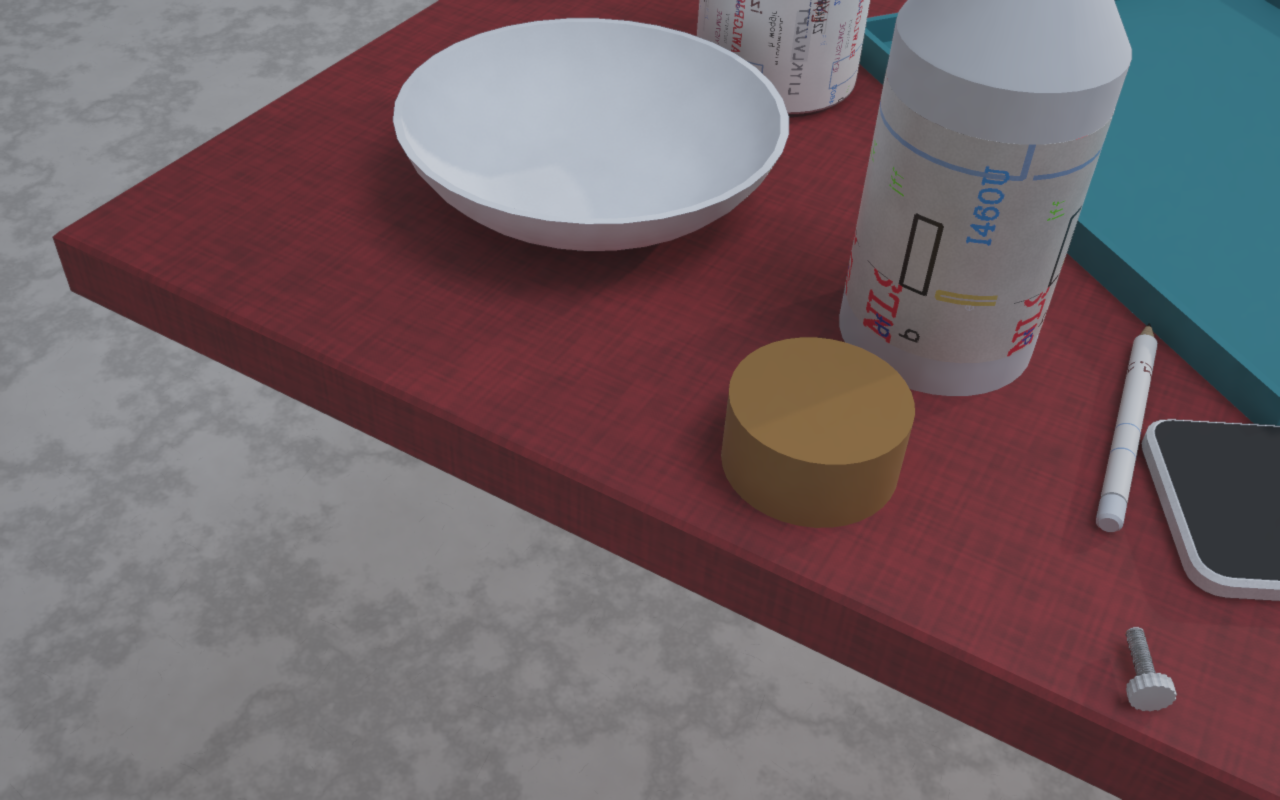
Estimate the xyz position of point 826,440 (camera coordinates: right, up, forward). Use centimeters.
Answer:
(5.5, -1.2, 36.9)

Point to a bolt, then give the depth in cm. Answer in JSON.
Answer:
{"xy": [1146, 680], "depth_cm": 33.1}

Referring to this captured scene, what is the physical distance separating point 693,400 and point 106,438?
1019 mm

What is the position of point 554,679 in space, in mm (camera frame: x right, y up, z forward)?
(-74, -241, 1084)

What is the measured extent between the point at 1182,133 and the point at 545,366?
0.32m

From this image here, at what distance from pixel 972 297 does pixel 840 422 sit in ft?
0.21

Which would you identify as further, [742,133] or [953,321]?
[742,133]

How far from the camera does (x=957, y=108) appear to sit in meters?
0.36

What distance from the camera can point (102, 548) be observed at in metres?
1.17

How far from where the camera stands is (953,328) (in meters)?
0.41

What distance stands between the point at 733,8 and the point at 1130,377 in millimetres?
225

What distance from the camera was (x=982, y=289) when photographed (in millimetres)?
395

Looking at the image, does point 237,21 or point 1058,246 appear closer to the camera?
point 1058,246

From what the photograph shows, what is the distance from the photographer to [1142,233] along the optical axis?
0.50 meters

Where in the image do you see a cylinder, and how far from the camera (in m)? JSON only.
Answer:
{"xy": [816, 431], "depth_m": 0.371}

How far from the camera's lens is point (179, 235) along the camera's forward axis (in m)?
0.47

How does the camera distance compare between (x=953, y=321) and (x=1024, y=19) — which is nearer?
(x=1024, y=19)

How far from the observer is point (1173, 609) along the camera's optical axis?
14.30 inches

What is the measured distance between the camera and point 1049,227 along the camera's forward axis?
0.38 meters
